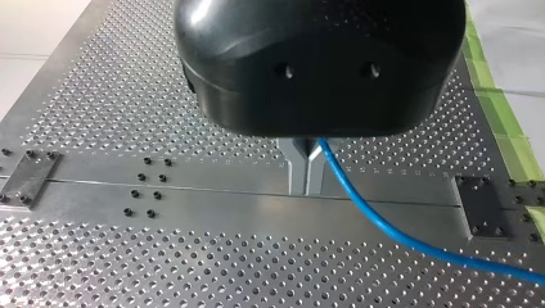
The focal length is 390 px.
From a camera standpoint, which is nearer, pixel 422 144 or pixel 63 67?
pixel 422 144

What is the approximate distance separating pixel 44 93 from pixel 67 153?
16.3 centimetres

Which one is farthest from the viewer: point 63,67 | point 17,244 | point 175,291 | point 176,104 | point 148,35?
point 148,35

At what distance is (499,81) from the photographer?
2.362 feet

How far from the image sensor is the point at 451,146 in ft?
1.994

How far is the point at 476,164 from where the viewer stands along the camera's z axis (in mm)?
585

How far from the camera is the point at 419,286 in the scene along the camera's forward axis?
46.1 cm

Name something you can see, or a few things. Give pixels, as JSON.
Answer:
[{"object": "cable", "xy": [387, 227]}]

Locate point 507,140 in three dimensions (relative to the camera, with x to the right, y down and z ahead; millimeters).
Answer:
(364, -41, 620)

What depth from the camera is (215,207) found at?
527 millimetres

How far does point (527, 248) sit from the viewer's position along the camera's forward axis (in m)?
0.495

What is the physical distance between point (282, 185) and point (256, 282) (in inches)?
5.84

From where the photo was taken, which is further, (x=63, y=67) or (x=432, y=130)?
(x=63, y=67)

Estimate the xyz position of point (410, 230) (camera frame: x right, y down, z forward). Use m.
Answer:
(0.174, 0.084, 0.509)

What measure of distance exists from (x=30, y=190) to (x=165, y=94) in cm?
25.6

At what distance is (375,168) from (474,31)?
1.543ft

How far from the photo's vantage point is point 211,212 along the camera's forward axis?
52.2 centimetres

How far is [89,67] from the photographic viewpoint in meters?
0.722
